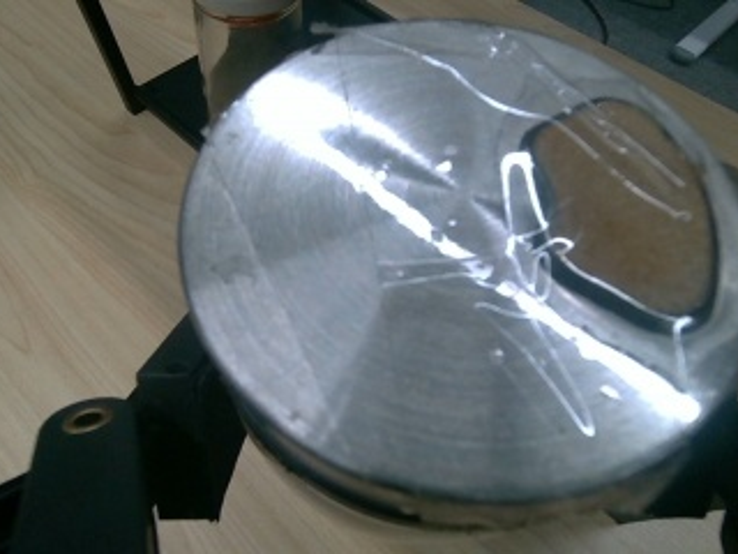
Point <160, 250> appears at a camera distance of 28.5 centimetres.
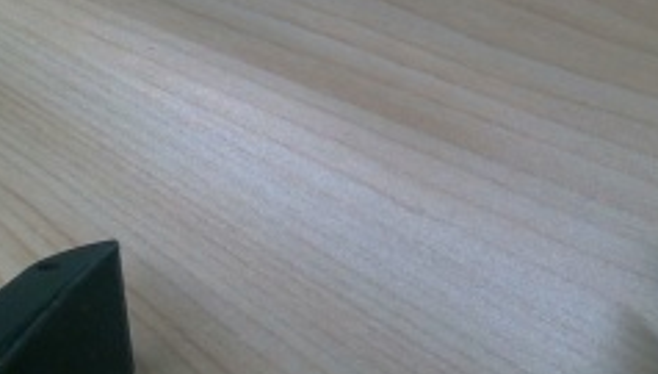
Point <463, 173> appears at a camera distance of 12.1 centimetres.
